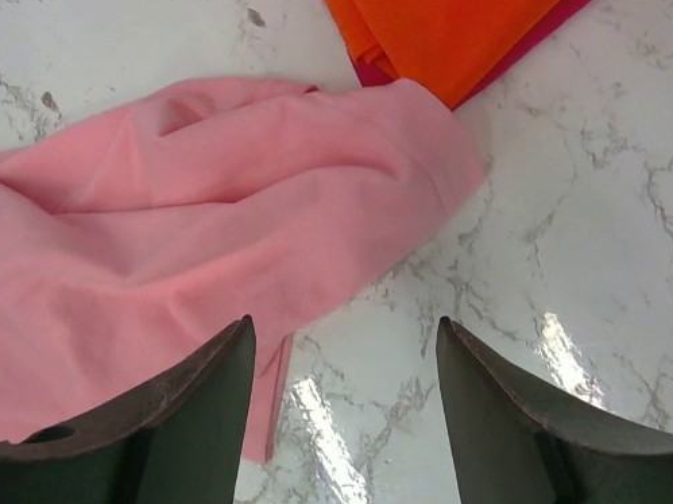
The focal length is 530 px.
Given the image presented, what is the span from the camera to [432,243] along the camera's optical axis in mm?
231

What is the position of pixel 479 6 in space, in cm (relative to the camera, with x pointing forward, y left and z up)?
(18.9, -5.1, 8.9)

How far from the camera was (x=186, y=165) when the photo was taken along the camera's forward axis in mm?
233

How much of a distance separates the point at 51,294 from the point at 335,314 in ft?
0.450

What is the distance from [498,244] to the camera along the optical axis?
22.3 cm

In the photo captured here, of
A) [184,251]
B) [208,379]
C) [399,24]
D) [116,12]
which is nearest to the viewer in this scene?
[208,379]

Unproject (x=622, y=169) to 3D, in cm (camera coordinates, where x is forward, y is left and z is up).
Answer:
(21.1, -11.7, 3.4)

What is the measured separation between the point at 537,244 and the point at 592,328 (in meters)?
0.040

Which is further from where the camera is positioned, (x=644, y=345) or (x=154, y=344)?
(x=154, y=344)

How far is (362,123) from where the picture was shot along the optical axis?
0.685ft

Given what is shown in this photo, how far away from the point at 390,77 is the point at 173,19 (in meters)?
0.130

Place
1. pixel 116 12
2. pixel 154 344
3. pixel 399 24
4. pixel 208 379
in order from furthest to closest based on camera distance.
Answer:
pixel 116 12 → pixel 154 344 → pixel 399 24 → pixel 208 379

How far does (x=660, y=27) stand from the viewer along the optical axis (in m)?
0.212

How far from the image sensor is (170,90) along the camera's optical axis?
25.8cm

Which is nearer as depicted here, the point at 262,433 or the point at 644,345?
the point at 644,345

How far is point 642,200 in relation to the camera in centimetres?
20.8

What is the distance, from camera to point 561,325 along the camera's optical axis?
21.3 cm

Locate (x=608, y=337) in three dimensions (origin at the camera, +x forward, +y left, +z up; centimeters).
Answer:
(20.7, -11.0, -3.4)

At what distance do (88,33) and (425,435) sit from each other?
0.275 meters

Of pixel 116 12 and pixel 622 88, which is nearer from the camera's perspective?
pixel 622 88

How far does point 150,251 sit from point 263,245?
5.7 cm

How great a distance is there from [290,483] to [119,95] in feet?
0.711

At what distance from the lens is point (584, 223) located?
214 millimetres
